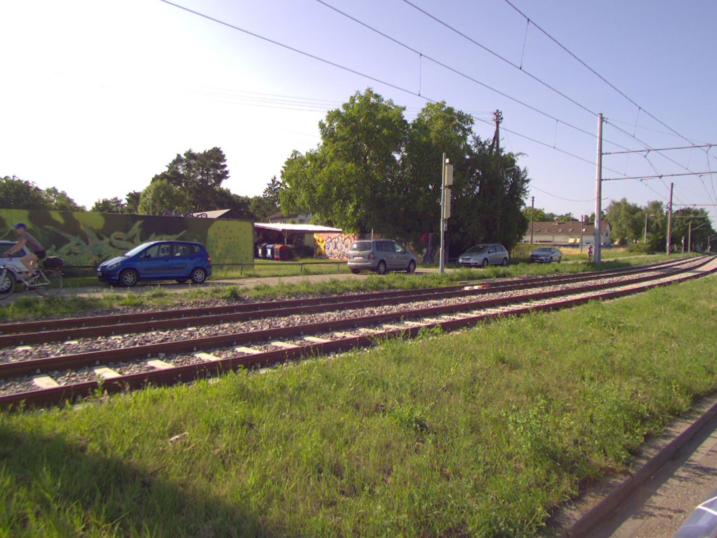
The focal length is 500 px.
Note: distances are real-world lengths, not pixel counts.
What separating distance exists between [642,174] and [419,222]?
48.0 ft

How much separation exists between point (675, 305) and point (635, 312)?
183 centimetres

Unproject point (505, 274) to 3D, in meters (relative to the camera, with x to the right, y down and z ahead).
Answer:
(6.59, 0.21, 23.25)

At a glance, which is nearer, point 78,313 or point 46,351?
point 46,351

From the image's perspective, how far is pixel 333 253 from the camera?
47394 mm

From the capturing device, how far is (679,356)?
662cm

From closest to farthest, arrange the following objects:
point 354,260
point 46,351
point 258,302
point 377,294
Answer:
point 46,351 → point 258,302 → point 377,294 → point 354,260

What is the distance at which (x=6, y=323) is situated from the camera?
8212 millimetres

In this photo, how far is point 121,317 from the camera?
9.03 meters

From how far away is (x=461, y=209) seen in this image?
3825 cm

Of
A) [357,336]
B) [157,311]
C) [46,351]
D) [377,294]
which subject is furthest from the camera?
[377,294]

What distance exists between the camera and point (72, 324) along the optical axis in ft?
27.7

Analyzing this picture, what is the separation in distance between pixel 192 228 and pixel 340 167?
1229cm

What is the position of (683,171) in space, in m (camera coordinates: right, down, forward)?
(19.93, -5.82, 32.76)

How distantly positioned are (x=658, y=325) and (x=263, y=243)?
43008 mm

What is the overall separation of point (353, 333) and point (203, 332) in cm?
239

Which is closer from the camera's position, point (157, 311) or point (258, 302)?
point (157, 311)

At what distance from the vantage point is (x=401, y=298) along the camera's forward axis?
12794 millimetres

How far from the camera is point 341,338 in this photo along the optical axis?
7.78 meters

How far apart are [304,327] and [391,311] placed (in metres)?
3.07

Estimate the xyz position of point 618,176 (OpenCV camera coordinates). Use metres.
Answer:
(17.11, -5.94, 34.80)

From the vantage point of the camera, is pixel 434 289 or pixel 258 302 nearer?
pixel 258 302

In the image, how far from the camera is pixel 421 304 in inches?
467
